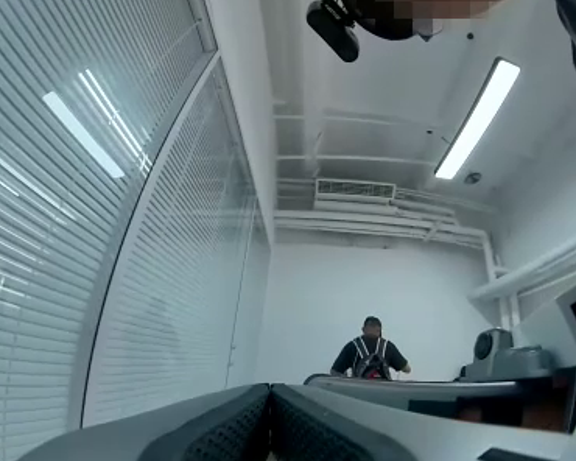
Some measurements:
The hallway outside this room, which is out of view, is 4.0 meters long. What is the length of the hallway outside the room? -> 4.0 meters
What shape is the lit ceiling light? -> It is a long, narrow rectangle.
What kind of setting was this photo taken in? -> An indoor room with white walls
checking depth order, the distant person located at x=372, y=349 or pixel x=133, y=352 nearer the camera? -> pixel x=133, y=352
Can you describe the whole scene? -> The view looks up from a low angle into a white room with pipes and a vent near the ceiling. Glass panels with horizontal blinds run along the left side, and a person in dark clothing stands near the far wall. Dark gripper fingers are visible at the bottom.
